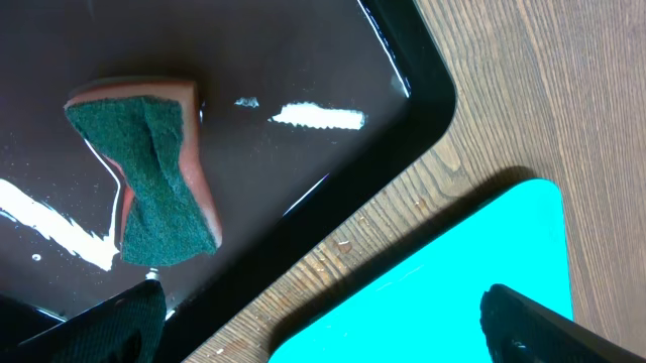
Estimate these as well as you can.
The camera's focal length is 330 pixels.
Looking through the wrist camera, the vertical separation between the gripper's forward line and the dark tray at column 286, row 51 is 5.8 cm up.
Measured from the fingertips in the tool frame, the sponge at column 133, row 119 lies 8.2 cm left, 3.5 cm up and 6.8 cm forward.
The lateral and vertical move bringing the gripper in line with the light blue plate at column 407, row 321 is 8.0 cm right and 18.5 cm down.
